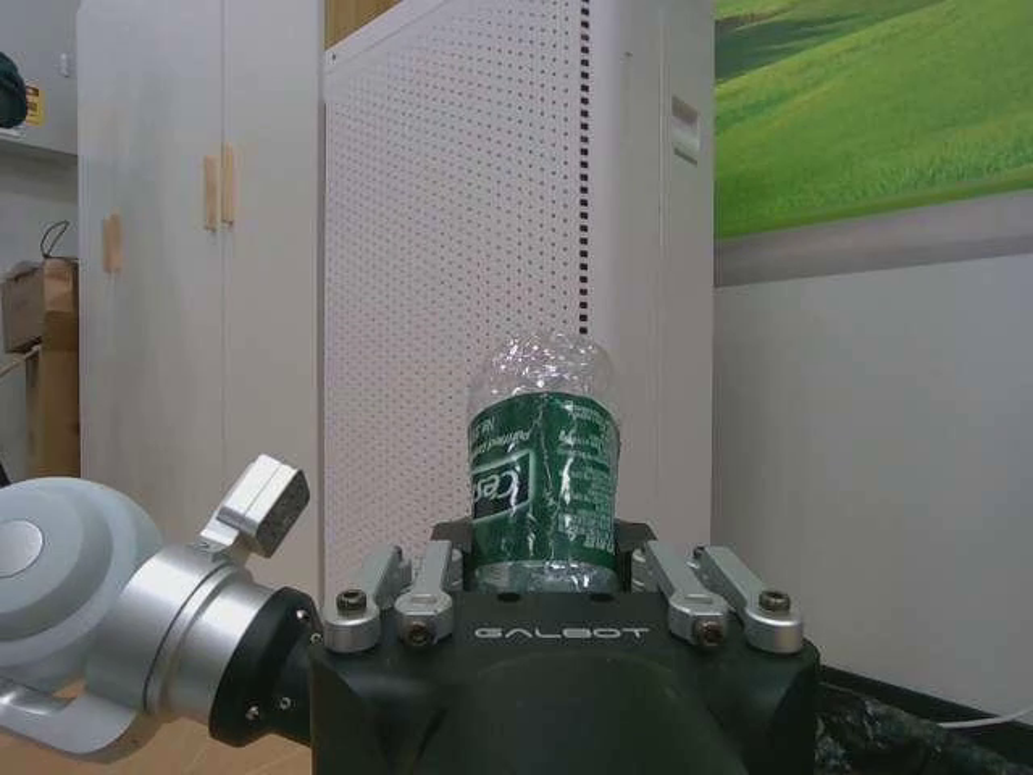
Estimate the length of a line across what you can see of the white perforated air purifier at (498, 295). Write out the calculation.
Real span ≈ 59.5 cm
Edge pixels: (325, 295), (710, 295)
Span in pixels = 710 - 325 = 385 px
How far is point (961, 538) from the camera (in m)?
0.883
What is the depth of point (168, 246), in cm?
156.7
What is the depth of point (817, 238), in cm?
100.8
